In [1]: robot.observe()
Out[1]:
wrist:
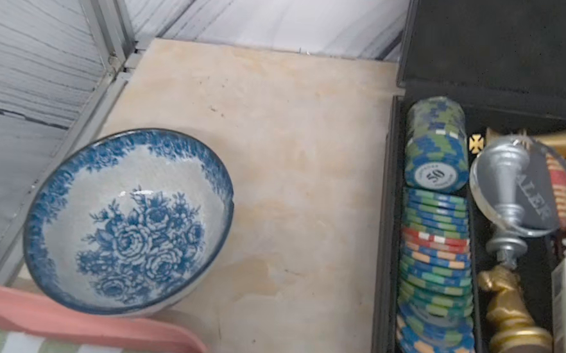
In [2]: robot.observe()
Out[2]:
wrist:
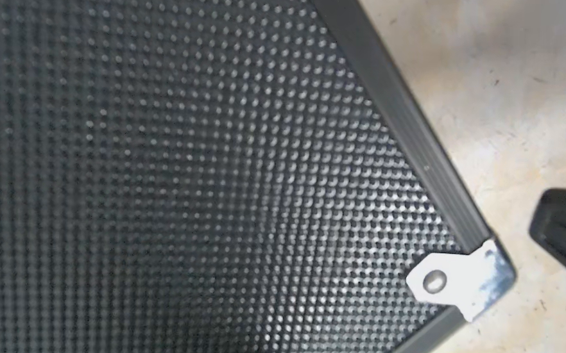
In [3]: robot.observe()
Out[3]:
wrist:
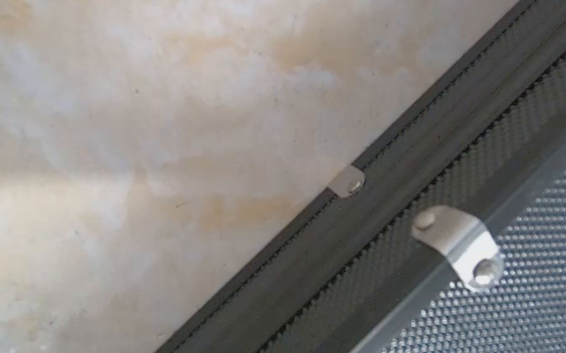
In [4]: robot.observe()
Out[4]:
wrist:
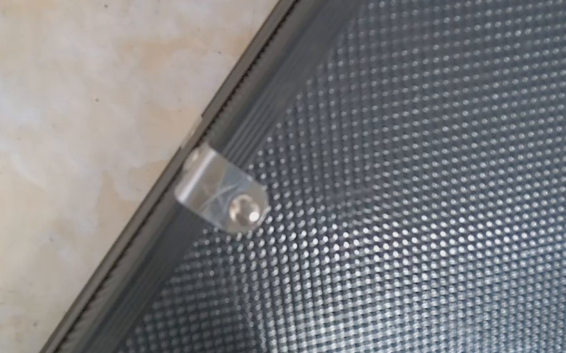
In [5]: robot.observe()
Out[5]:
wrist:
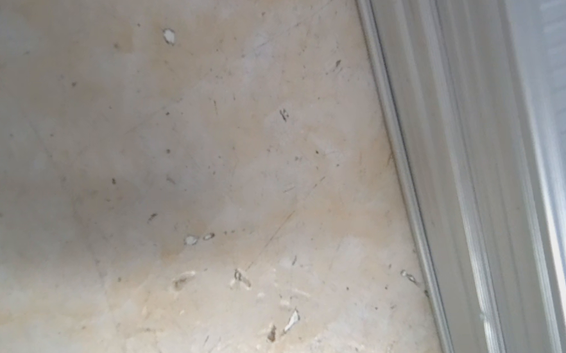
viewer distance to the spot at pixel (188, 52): 134 mm.
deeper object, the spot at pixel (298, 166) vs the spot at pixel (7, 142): The spot at pixel (298, 166).
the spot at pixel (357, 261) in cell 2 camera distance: 86 mm.
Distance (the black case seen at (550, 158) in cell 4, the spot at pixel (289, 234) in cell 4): 62 mm.
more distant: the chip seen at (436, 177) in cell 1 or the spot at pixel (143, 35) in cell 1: The spot at pixel (143, 35) in cell 1.
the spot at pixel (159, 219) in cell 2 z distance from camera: 74 mm.
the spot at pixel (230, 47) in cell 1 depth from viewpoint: 422 mm.
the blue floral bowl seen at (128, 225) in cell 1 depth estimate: 283 mm.
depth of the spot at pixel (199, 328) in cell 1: 256 mm.
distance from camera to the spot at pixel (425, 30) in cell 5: 116 mm.
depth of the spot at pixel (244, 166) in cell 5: 145 mm.
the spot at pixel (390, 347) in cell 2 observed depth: 95 mm.
